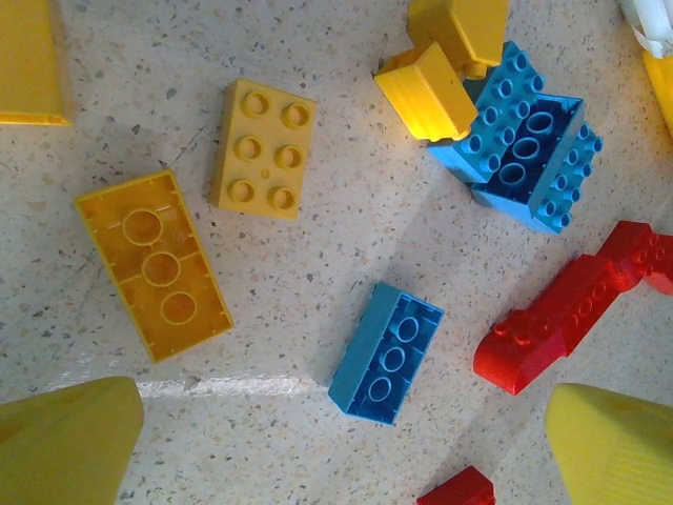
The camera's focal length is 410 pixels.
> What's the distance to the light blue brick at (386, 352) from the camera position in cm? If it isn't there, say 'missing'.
That's 19.6 cm.
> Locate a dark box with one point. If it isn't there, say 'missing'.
missing
